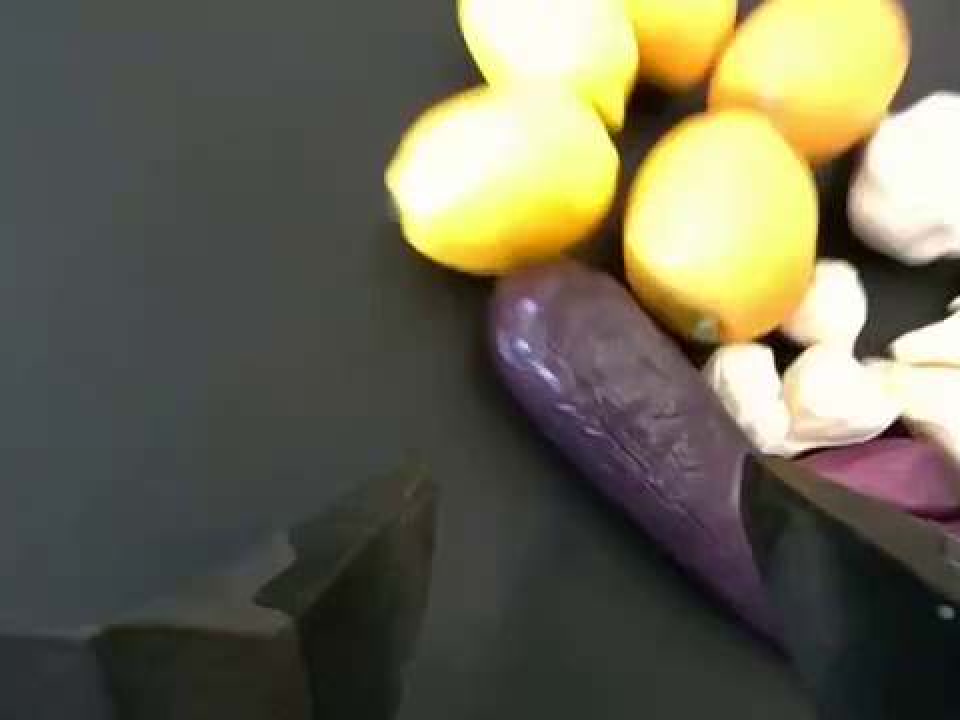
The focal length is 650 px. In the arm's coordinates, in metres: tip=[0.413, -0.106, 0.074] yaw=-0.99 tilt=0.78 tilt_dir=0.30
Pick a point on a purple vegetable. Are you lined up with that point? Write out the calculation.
Purple vegetable: at (605, 383)
Going straight down, the gripper lands at: (498, 543)
Offset right in the picture ≈ 0.018 m
Offset up in the picture ≈ 0.035 m
Picture right, in the arm's axes = (cos(yaw), sin(yaw)) = (cos(-0.99), sin(-0.99)) = (0.549, -0.836)
Picture up, in the arm's axes = (-sin(yaw), cos(yaw)) = (0.836, 0.549)
Move = offset right · picture right + offset up · picture up = 0.018 · (0.549, -0.836) + 0.035 · (0.836, 0.549) = (0.039, 0.004) m
Target = tip + move = (0.413, -0.106) + (0.039, 0.004) = (0.452, -0.102) m
Length of the move = √(0.039² + 0.004²) = 0.039 m
Lined up (within 0.02 m)? 0.039 ≥ 0.02, so no
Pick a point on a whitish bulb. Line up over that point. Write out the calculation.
Whitish bulb: at (829, 321)
Going straight down, the gripper lands at: (498, 543)
Offset right in the picture ≈ 0.097 m
Offset up in the picture ≈ 0.066 m
Picture right, in the arm's axes = (cos(yaw), sin(yaw)) = (cos(-0.99), sin(-0.99)) = (0.549, -0.836)
Picture up, in the arm's axes = (-sin(yaw), cos(yaw)) = (0.836, 0.549)
Move = offset right · picture right + offset up · picture up = 0.097 · (0.549, -0.836) + 0.066 · (0.836, 0.549) = (0.108, -0.045) m
Target = tip + move = (0.413, -0.106) + (0.108, -0.045) = (0.521, -0.151) m
Length of the move = √(0.108² + (-0.045)²) = 0.117 m
Lined up before moving (within 0.02 m)? 0.117 ≥ 0.02, so no
